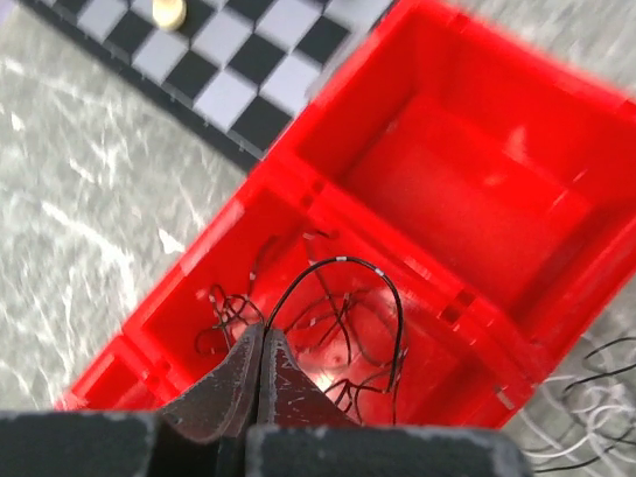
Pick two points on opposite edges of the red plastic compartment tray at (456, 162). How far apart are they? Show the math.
Real size ≈ 18.2 cm
Edges: (255, 169), (528, 398)
Size in pixels = √((528 - 255)² + (398 - 169)²) = 356 px
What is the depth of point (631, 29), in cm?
28.1
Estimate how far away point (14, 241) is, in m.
0.373
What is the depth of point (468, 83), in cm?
25.8
